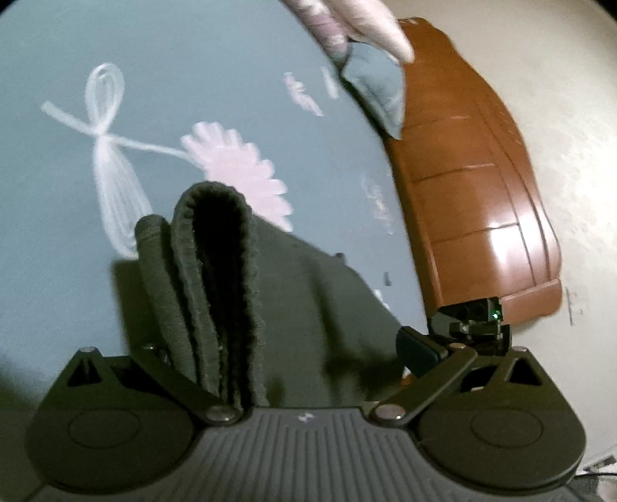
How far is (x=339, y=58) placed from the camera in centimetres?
79.8

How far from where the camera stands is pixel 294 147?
37.2cm

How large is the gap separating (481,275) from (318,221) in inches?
31.98

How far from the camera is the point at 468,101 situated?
3.359ft

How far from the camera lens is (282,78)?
0.41 meters

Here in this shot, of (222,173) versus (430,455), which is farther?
(222,173)

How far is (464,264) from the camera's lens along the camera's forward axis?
0.93 meters

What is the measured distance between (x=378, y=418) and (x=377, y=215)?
65.9cm

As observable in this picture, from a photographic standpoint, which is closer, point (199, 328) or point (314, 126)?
point (199, 328)

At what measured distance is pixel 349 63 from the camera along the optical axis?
0.79 meters

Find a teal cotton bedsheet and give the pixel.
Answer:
(193, 57)

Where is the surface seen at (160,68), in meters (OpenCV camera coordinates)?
(-0.123, -0.164, 0.181)

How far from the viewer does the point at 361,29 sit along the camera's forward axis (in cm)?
73.2

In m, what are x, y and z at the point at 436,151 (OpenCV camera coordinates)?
(0.537, -0.445, 1.027)

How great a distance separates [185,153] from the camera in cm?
19.4

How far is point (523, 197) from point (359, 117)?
0.73 metres

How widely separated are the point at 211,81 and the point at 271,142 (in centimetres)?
10.6

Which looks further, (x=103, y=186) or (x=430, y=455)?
(x=103, y=186)
